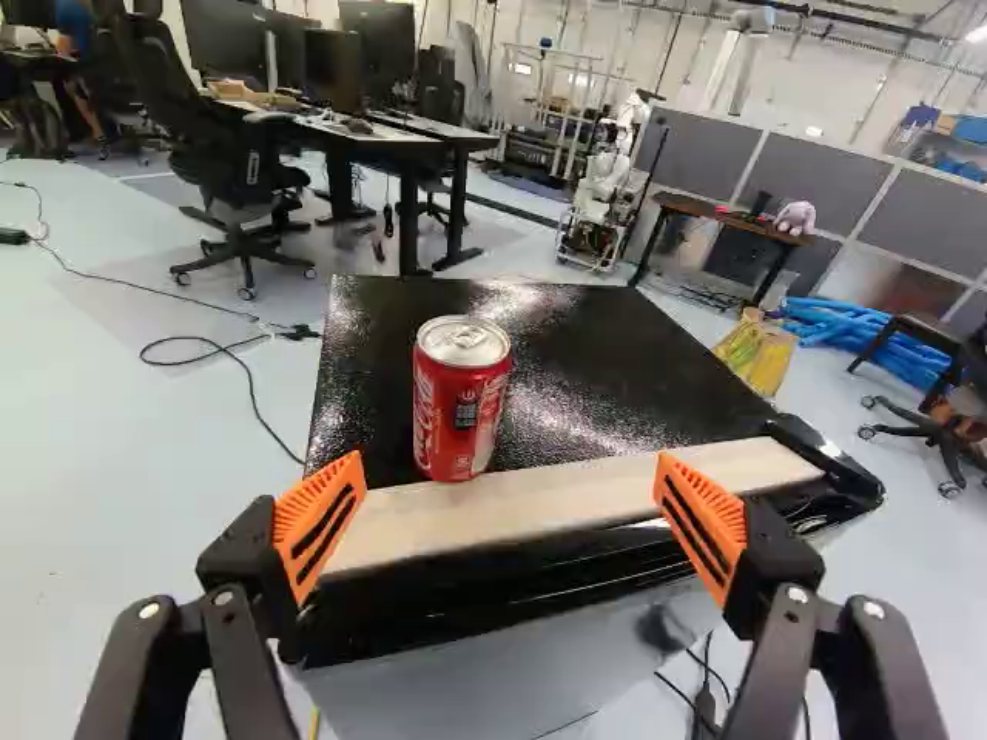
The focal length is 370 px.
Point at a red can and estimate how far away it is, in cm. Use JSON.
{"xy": [460, 363], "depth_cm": 20.1}
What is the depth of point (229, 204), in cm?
161.8
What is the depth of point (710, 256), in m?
3.123
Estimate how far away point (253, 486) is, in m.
1.061
